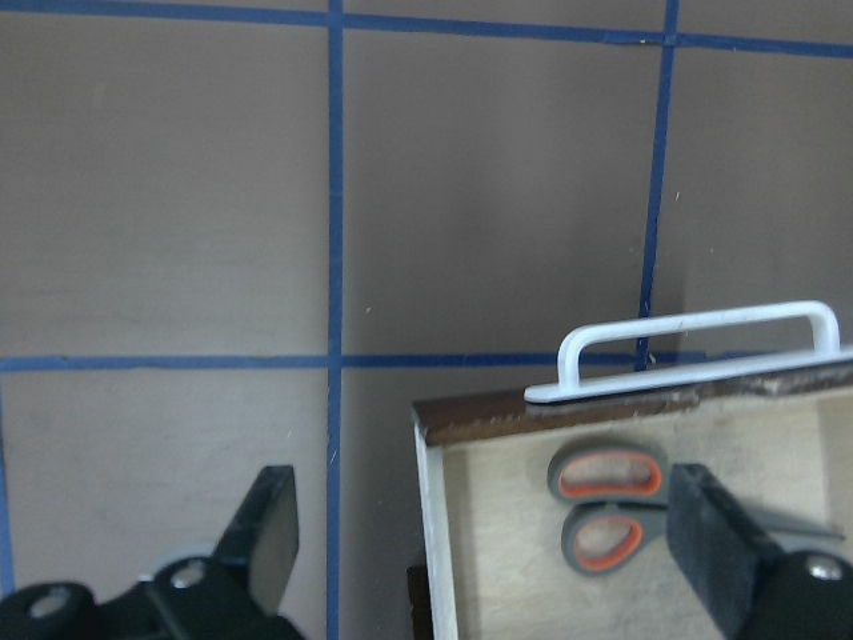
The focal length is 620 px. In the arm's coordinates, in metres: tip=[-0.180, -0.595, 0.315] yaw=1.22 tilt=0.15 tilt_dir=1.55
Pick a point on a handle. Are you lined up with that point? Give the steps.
Handle: pixel (569, 387)
Where the gripper would land: (404, 306)
Gap right in the picture ≈ 0.078 m
Gap up in the picture ≈ -0.026 m
Picture right, in the arm's axes = (cos(yaw), sin(yaw)) = (cos(1.22), sin(1.22)) = (0.344, 0.939)
Picture up, in the arm's axes = (-sin(yaw), cos(yaw)) = (-0.939, 0.344)
Move = gap right × picture right + gap up × picture up = 0.078 × (0.344, 0.939) + (-0.026) × (-0.939, 0.344) = (0.051, 0.064) m
Target = tip + move = (-0.180, -0.595) + (0.051, 0.064) = (-0.129, -0.531) m
Length of the move = √(0.051² + 0.064²) = 0.082 m
Lined up (within 0.02 m)? 0.082 ≥ 0.02, so no
